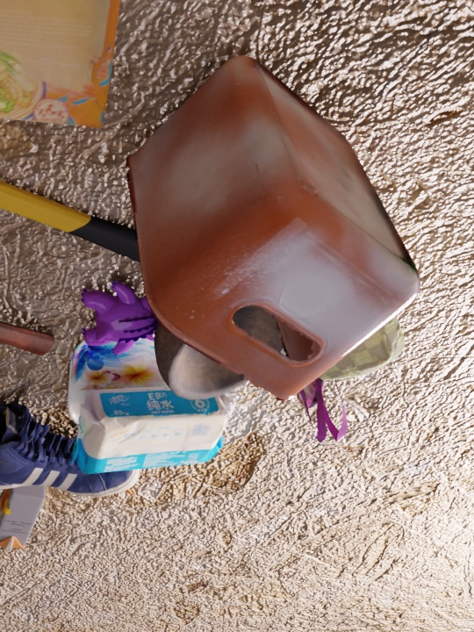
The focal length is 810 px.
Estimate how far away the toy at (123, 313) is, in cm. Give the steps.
Edge pixels: (84, 330), (155, 330)
True size ≈ 8.2 cm
Apparent size = 155 − 84 = 71 px
Distance = focal length × true size ÷ apparent size = 810 × 8.2 ÷ 71 = 93.5 cm
